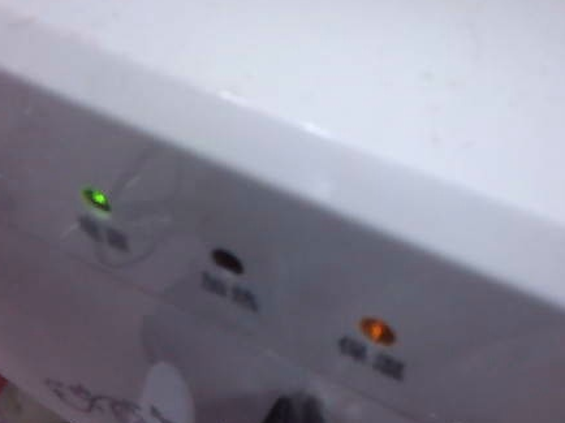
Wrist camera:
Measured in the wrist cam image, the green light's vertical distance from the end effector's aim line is 2.9 cm up.
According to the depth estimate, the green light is 9.3 cm from the camera.
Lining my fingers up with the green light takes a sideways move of 3.1 cm to the left.
